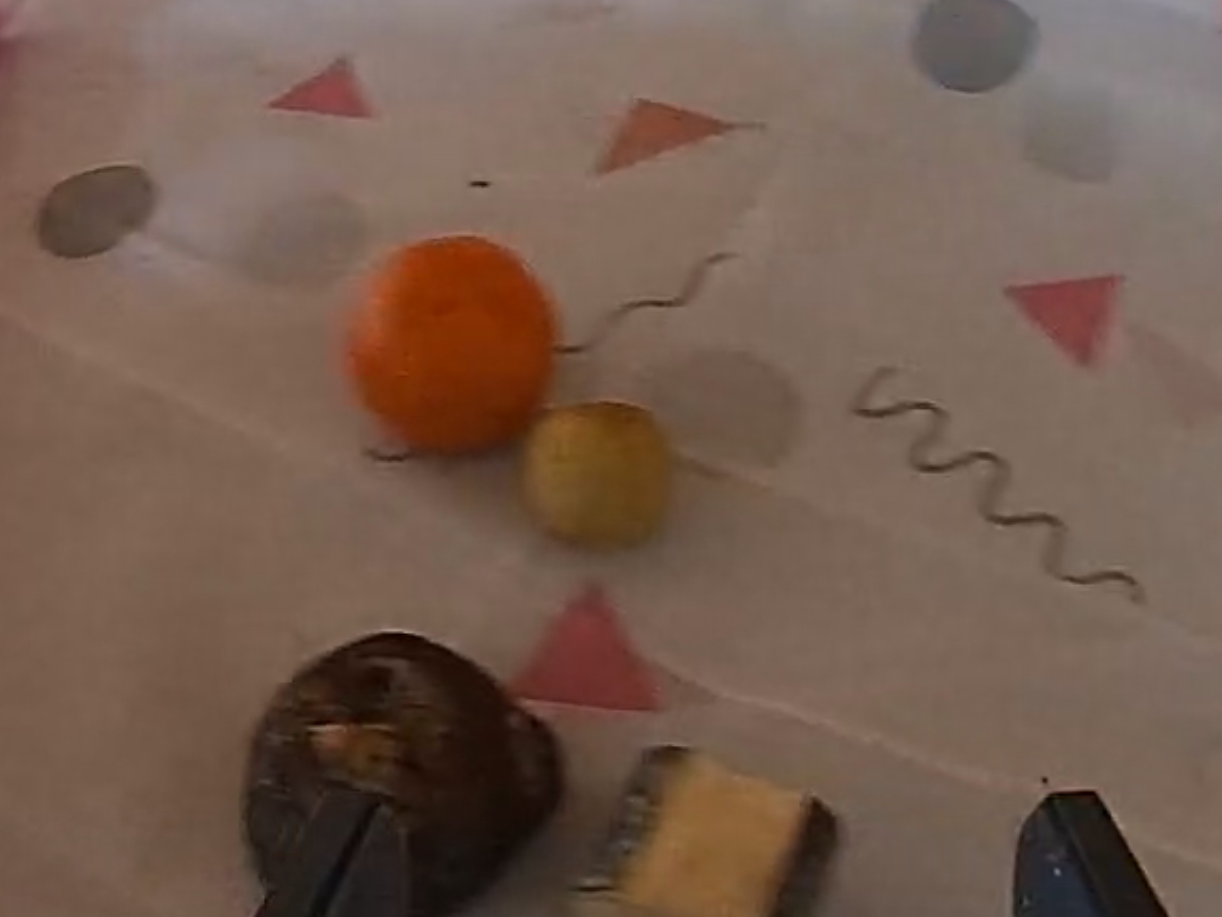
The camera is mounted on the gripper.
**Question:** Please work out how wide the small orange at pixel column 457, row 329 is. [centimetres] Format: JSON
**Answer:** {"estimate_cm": 3.7}

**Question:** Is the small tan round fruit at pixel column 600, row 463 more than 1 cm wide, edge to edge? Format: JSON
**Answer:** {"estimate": true}

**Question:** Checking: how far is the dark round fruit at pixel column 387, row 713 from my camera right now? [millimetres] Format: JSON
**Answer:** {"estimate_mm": 187}

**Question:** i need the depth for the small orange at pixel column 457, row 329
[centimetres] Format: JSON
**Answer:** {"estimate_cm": 22.5}

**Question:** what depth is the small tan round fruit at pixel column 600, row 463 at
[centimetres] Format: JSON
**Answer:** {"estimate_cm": 22.1}

